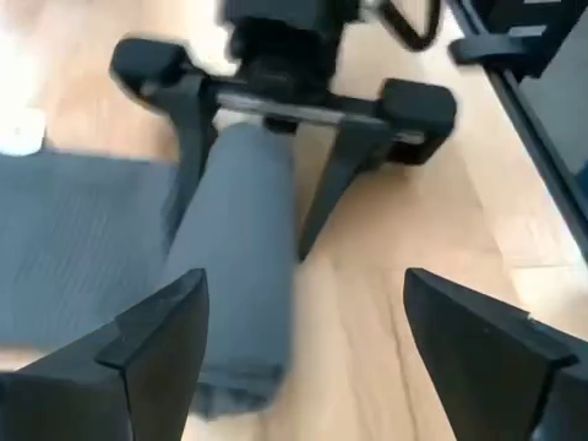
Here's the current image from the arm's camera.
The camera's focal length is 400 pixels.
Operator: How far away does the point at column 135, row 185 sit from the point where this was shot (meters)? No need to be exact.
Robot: 0.24
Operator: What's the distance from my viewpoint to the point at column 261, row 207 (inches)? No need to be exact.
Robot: 7
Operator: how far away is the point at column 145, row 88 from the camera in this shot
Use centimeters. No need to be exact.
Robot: 22
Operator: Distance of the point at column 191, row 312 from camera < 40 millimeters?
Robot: No
